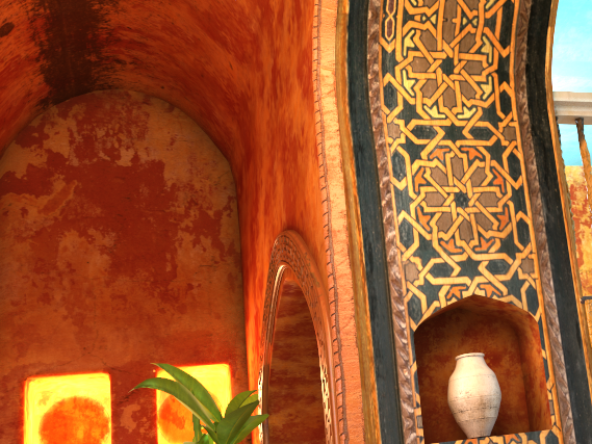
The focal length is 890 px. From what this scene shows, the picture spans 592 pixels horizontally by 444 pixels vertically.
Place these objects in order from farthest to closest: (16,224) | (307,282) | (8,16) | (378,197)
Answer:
(16,224), (8,16), (307,282), (378,197)

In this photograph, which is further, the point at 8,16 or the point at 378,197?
the point at 8,16

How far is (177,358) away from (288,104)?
3319mm

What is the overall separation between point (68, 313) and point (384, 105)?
4696 mm

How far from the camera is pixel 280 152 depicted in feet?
19.7

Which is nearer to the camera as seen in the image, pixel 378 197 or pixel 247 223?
pixel 378 197

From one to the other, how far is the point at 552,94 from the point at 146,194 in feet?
16.1

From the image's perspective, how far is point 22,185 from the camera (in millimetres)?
8506

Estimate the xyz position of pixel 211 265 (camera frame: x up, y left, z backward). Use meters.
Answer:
(-0.41, 0.73, -8.50)

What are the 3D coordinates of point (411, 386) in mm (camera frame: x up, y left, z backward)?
(-726, -517, -3881)

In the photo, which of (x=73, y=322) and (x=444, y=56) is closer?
(x=444, y=56)

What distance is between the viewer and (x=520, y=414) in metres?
4.18

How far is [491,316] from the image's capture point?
4.32 metres

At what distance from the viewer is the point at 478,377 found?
3.92 meters

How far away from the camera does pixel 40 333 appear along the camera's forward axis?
319 inches

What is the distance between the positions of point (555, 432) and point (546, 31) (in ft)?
6.68

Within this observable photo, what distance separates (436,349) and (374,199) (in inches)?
31.3

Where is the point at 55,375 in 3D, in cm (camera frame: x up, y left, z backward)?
(-131, 193, -803)

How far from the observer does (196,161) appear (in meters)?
8.81

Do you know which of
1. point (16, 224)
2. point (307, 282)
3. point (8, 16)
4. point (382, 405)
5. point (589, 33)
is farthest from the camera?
point (16, 224)

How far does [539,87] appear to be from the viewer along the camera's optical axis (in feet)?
14.7

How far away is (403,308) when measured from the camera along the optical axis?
13.1ft

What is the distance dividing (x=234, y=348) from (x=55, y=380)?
1.48 m
